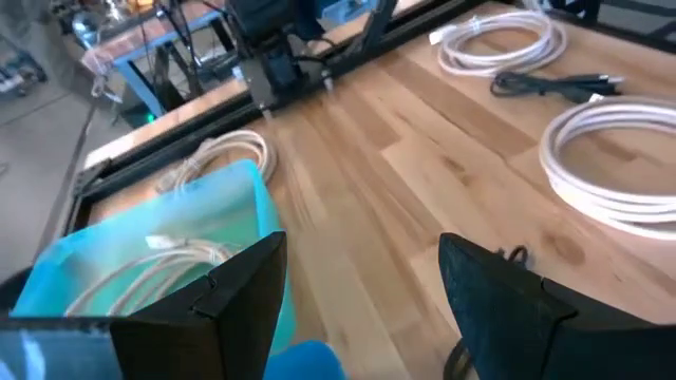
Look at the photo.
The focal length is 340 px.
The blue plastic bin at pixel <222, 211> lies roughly 33 cm from the fingertips.
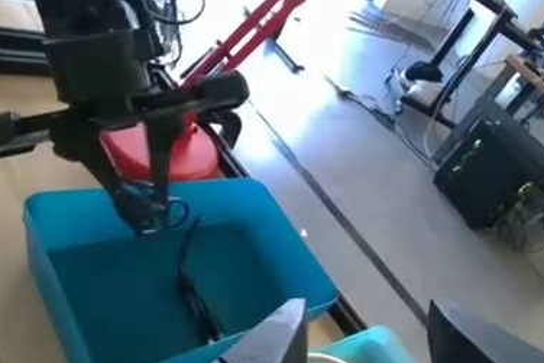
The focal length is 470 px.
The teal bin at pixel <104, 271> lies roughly 42 cm from the fingertips.
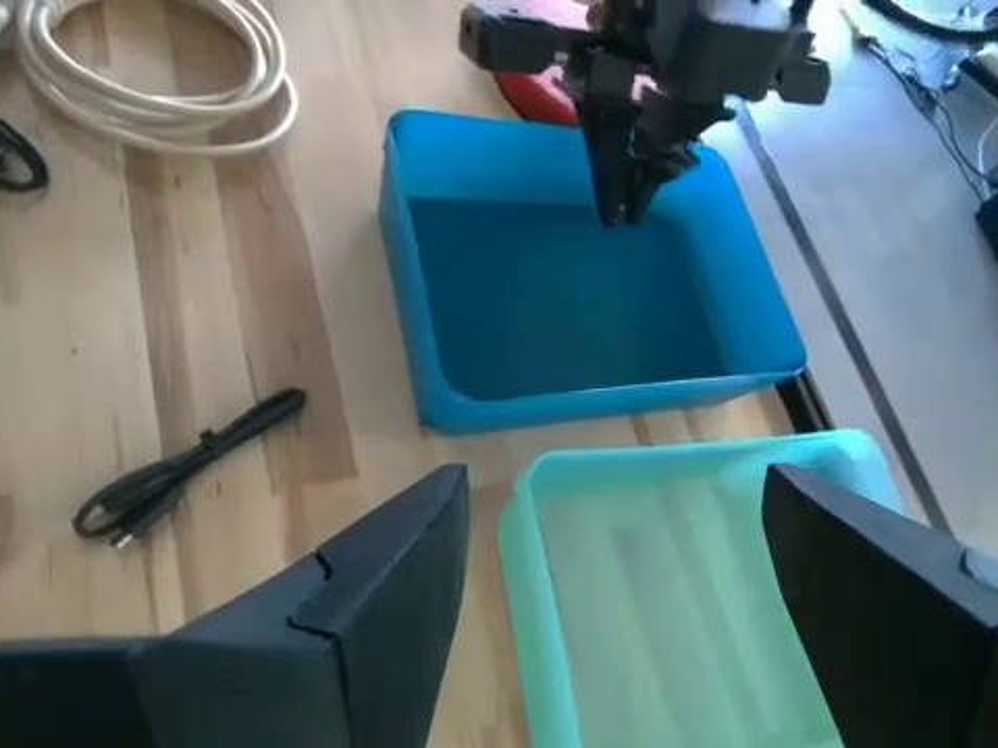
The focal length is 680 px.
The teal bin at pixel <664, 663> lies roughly 32 cm from the fingertips.
